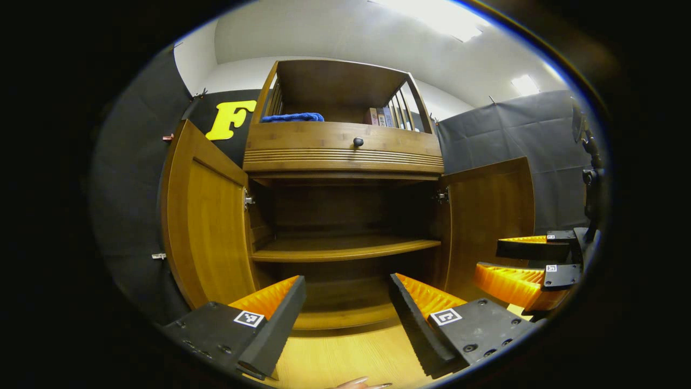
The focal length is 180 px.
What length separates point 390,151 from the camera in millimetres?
446

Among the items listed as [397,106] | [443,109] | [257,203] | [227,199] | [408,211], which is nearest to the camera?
[227,199]

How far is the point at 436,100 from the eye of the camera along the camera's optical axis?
5.683 ft

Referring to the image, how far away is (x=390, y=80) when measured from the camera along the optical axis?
64.1 cm

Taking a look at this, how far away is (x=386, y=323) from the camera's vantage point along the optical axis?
0.419 meters

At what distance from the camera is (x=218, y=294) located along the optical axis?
0.156 metres

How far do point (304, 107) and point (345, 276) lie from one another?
3.403 ft

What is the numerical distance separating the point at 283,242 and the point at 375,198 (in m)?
0.490

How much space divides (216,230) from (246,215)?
0.562ft

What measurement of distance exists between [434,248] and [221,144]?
3.700 feet

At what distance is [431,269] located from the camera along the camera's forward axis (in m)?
0.500

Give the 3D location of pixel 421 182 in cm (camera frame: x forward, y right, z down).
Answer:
(56.9, 27.8, -5.7)

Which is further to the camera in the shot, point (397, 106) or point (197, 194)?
point (397, 106)

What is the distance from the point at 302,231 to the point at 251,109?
0.874 metres

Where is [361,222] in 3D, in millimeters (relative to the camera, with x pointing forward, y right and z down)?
(829, 89, 146)

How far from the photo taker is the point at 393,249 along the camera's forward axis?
0.440m

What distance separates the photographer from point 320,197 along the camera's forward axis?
79.8cm

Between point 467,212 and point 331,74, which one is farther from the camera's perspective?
point 331,74

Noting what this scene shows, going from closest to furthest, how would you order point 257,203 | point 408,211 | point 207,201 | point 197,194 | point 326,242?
point 197,194, point 207,201, point 257,203, point 326,242, point 408,211

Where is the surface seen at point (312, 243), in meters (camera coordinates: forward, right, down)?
(0.582, -0.110, 0.190)

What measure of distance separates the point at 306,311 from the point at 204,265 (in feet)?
1.722

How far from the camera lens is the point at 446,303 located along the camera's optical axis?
0.245 feet
